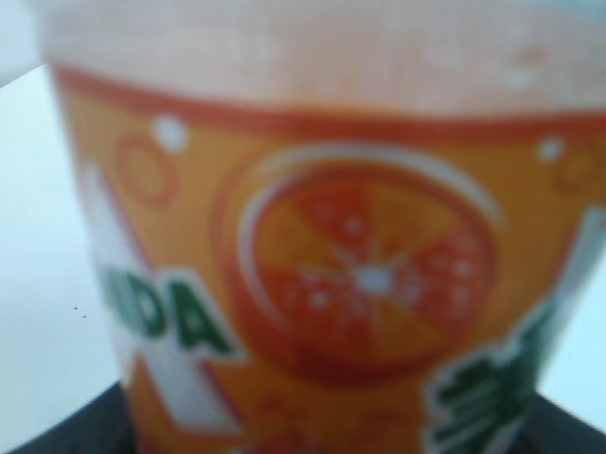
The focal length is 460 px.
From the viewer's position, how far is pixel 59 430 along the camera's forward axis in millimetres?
72

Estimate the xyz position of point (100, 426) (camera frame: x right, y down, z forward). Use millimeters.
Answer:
(-32, 34, 74)

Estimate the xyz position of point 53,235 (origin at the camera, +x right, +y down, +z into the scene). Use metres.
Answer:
(-0.159, 0.016, 0.299)

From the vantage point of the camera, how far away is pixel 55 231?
0.302m

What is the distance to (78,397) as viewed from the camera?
0.696 feet

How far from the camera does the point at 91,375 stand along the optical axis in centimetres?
22.2

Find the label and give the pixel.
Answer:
(360,275)

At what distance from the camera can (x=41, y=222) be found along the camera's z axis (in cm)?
30.5

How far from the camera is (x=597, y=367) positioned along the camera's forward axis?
237 millimetres

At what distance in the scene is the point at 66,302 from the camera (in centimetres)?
26.0

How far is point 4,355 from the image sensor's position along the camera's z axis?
229 millimetres
